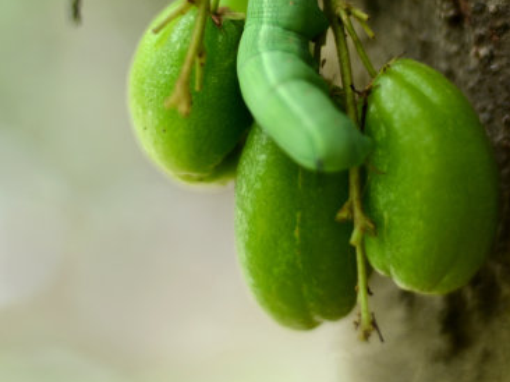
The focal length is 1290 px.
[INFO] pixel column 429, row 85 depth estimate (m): 0.258
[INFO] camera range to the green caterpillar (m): 0.257
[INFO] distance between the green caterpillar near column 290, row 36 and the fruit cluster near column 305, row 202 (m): 0.034
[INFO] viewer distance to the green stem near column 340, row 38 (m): 0.259
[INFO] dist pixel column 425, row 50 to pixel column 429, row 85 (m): 0.053
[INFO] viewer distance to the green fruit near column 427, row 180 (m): 0.251
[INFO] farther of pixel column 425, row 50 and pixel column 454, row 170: pixel column 425, row 50
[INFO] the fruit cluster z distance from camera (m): 0.260
